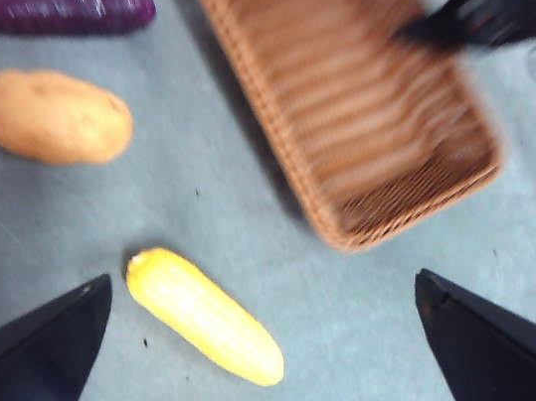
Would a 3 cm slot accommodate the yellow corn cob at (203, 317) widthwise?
No.
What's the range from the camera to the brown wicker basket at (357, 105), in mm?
472
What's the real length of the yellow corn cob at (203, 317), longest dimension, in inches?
5.6
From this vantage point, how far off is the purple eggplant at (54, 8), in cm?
34.0
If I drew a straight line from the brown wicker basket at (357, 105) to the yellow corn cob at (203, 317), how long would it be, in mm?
280
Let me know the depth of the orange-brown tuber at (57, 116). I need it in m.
0.290
